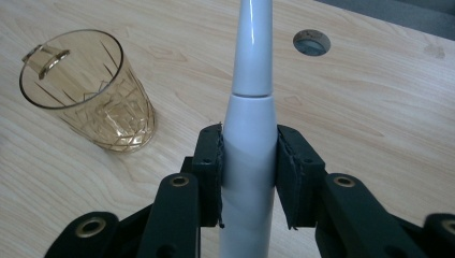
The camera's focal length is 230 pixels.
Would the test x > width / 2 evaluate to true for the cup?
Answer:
No
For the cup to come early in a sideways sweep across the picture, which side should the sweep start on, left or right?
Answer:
Left
